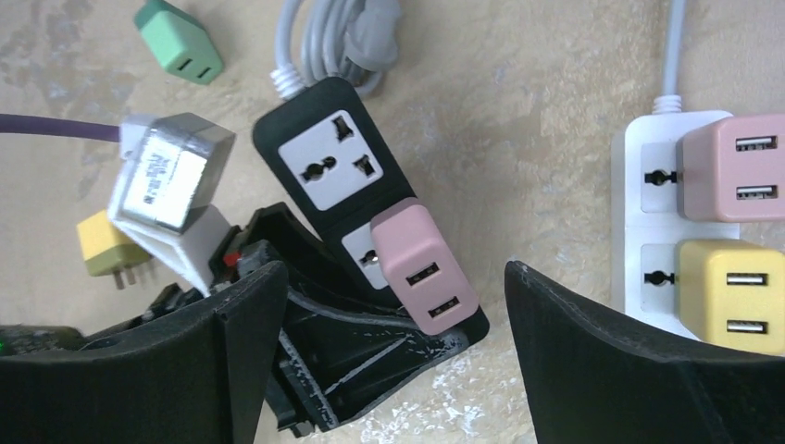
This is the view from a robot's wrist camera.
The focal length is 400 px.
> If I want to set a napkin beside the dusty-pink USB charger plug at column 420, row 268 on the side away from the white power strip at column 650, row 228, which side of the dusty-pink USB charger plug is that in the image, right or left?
left
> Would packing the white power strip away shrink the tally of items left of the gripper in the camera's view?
no
